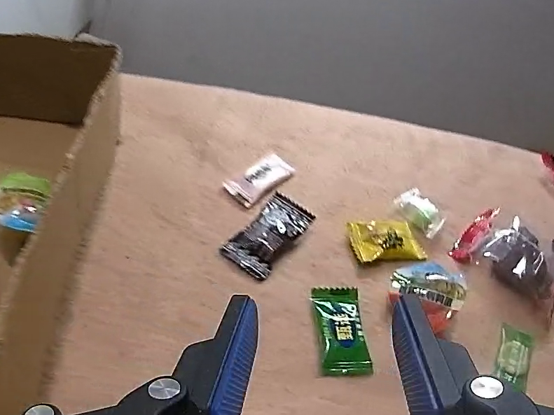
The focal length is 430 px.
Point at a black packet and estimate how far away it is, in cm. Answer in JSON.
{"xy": [267, 235], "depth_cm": 22.6}
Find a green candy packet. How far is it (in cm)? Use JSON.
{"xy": [342, 341], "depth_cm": 19.7}
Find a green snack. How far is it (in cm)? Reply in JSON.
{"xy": [19, 199], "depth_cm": 17.2}
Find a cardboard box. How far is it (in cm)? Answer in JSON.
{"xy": [82, 179], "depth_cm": 17.6}
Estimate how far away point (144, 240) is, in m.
0.210
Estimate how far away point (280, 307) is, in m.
0.207
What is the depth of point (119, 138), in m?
0.258
